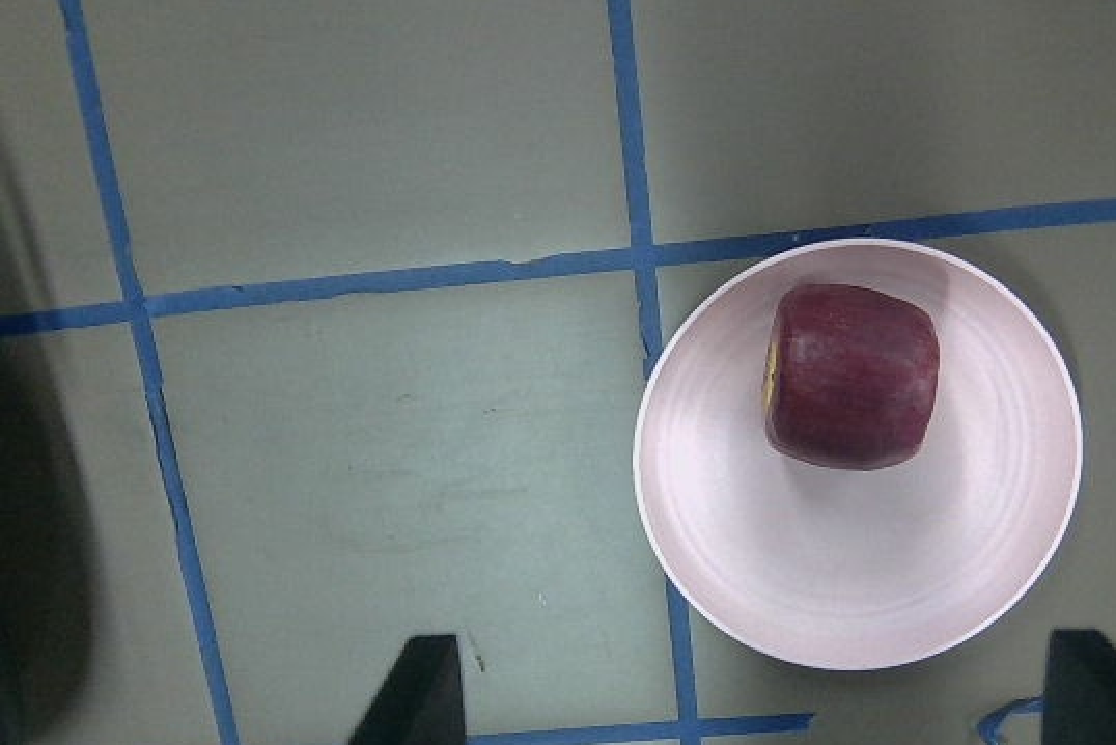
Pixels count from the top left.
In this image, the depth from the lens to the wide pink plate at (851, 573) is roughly 46.3 cm.
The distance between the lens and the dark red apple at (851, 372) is 37.0 cm.
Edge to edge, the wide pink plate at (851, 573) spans 19.8 cm.
